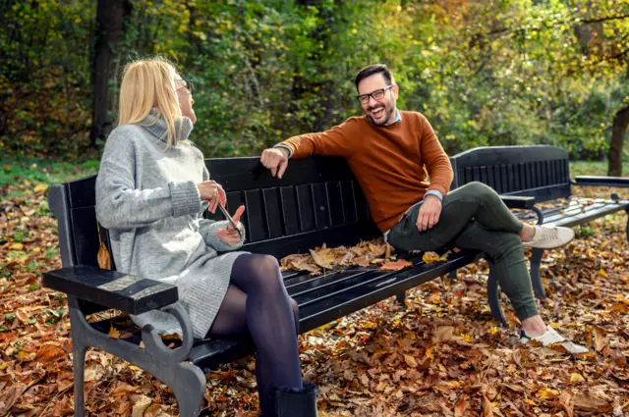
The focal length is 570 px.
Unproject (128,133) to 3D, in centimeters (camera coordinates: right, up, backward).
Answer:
(-74, 30, -227)

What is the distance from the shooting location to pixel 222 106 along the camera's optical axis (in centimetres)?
736

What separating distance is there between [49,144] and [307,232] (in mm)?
11707

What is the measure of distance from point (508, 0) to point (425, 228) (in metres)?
8.15

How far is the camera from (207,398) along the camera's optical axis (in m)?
2.78

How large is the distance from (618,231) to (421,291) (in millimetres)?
3983

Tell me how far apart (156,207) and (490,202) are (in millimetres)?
2008

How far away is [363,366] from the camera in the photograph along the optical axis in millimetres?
3160

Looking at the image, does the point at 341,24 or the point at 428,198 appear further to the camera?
the point at 341,24

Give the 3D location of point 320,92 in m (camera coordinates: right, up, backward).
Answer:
(0.10, 1.75, -8.59)

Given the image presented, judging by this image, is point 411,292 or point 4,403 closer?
point 4,403

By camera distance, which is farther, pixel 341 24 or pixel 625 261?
pixel 341 24

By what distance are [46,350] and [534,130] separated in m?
12.3

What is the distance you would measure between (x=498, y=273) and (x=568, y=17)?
7.39 metres

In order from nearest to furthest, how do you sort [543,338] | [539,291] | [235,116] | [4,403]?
[4,403] → [543,338] → [539,291] → [235,116]

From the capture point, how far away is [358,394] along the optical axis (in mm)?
2852

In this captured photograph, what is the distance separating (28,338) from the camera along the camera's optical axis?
11.1 feet

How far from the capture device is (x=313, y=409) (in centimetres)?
201

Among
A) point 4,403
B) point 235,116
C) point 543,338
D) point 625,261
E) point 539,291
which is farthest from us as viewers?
point 235,116

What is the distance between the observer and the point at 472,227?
351 centimetres

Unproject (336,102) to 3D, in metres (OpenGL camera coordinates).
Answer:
(0.34, 1.64, -8.80)

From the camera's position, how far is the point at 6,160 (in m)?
9.96

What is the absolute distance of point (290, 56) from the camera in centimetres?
850
